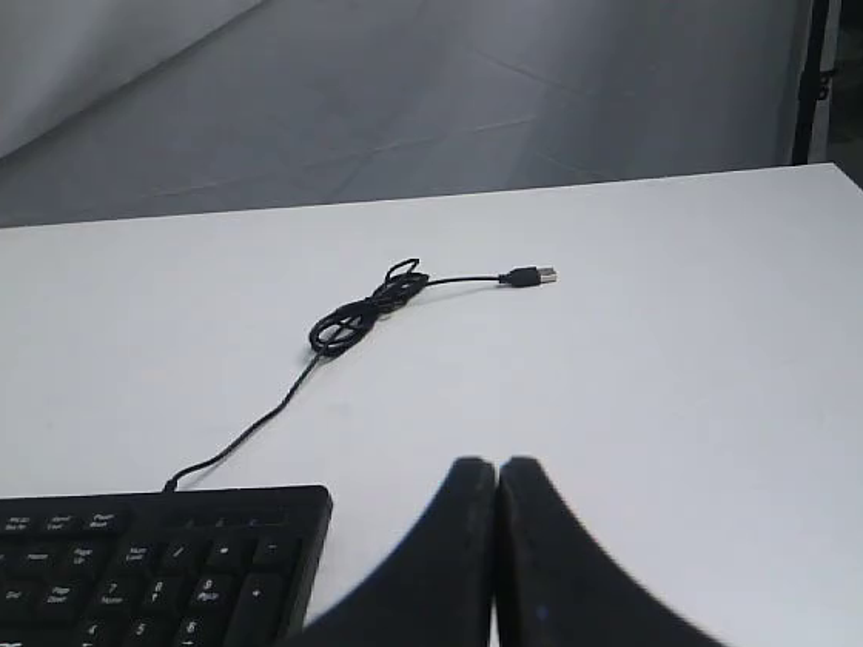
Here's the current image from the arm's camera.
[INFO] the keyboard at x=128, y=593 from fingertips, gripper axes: 0.143 meters left, 0.130 meters down, 0.154 meters forward
